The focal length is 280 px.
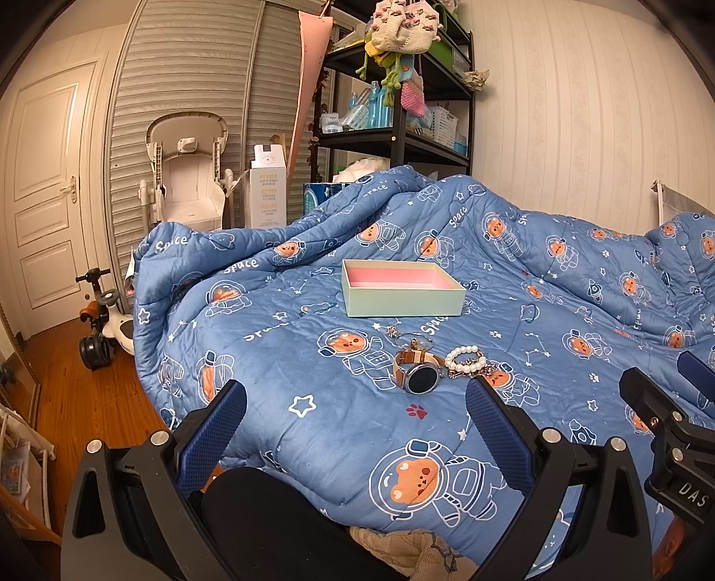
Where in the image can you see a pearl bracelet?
[465,360]

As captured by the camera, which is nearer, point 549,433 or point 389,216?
point 549,433

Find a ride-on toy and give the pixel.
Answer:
(101, 322)

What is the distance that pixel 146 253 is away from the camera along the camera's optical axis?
40.4cm

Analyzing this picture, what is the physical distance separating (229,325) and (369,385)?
0.709 ft

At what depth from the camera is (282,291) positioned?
0.480m

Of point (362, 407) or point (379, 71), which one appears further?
point (379, 71)

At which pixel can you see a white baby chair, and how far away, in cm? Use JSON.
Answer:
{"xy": [188, 178], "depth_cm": 119.6}

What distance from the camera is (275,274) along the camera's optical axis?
1.845 feet

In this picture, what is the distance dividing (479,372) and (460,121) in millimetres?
1615

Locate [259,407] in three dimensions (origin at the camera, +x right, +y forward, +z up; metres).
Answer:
(-0.099, 0.251, -0.108)

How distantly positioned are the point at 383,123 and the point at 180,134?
3.468 feet

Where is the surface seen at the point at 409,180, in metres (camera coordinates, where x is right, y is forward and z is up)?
(0.164, 0.789, 0.378)

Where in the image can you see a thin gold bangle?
[414,342]

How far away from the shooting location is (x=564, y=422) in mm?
222

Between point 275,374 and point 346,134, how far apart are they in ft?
3.487

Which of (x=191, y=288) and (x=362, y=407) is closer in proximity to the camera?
(x=362, y=407)

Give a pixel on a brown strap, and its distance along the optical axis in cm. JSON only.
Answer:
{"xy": [421, 374], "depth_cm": 28.0}

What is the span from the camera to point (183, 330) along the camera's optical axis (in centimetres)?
37.3

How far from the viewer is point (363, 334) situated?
0.384 metres

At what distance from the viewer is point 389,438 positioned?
218 mm

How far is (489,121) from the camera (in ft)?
3.984
